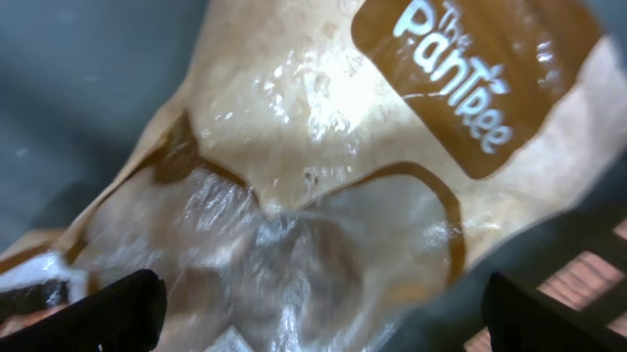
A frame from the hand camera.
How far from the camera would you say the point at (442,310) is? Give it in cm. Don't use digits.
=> fourteen centimetres
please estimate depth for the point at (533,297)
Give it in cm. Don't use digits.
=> eight centimetres
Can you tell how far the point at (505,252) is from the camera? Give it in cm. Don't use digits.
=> fourteen centimetres
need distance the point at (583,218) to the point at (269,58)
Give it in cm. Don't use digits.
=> fourteen centimetres
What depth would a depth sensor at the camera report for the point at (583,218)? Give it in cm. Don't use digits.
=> twelve centimetres
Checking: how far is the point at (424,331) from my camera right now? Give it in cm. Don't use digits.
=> fourteen centimetres
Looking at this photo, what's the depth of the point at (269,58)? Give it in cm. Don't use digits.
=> twelve centimetres
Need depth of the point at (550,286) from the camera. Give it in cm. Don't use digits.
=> twelve centimetres
